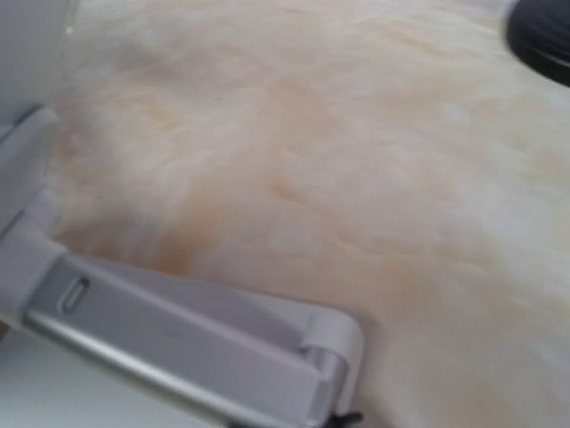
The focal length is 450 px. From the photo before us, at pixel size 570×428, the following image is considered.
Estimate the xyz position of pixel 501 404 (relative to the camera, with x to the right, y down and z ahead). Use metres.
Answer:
(0.056, 0.048, 0.104)

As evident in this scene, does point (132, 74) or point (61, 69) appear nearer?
point (132, 74)

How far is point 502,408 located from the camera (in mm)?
103

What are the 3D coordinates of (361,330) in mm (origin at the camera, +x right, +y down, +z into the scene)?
(22, 32, 124)

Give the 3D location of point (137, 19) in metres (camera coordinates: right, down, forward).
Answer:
(-0.116, -0.158, 0.343)

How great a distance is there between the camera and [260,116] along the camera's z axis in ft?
0.688

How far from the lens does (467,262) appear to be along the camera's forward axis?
5.34 inches

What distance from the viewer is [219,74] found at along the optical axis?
24.6 cm

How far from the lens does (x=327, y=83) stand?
0.728ft

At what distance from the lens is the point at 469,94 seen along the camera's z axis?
19.8cm

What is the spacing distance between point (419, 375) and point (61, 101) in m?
0.253

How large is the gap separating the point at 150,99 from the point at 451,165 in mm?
161

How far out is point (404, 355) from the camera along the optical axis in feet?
0.389

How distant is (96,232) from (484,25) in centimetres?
23.9

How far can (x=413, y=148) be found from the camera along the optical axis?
0.581ft

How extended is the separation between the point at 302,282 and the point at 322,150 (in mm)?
65

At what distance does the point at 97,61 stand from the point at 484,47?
24.7cm

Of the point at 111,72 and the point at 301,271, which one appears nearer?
the point at 301,271

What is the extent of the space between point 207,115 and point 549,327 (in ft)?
0.563

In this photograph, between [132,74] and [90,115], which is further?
[132,74]

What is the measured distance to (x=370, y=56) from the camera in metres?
0.235

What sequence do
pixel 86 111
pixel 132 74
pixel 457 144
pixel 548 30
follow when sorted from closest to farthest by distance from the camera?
pixel 457 144, pixel 548 30, pixel 86 111, pixel 132 74

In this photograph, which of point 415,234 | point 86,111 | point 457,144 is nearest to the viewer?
point 415,234
